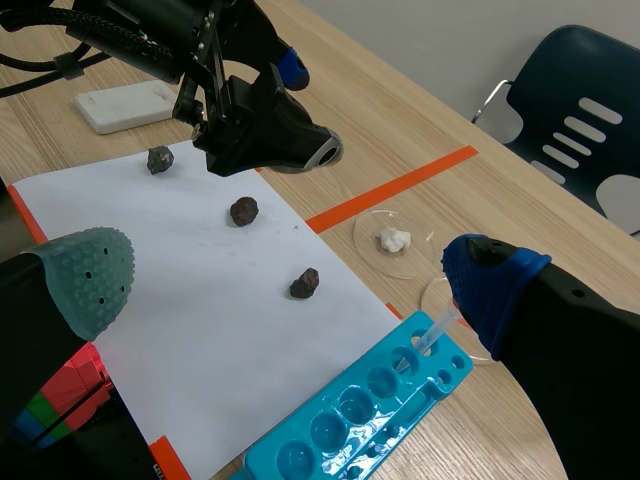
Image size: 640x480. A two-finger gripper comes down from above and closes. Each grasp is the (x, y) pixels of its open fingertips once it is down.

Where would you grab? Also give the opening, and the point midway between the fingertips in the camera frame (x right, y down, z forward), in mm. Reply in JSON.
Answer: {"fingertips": [[369, 230], [414, 256]], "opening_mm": 53, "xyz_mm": [67, 6, 405]}

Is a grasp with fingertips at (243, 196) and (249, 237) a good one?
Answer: Yes

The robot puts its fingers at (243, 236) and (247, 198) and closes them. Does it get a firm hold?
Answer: Yes

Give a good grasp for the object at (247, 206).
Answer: [[221, 215], [266, 217]]

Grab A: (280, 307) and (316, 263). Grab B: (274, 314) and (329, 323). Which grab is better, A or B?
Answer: A

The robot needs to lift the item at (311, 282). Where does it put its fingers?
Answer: [[291, 273], [318, 305]]

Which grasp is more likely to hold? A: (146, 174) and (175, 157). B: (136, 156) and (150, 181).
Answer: A

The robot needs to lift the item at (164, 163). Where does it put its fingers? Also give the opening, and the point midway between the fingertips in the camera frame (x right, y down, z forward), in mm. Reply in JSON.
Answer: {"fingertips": [[144, 156], [173, 173]], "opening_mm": 38, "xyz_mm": [-169, -74, 393]}

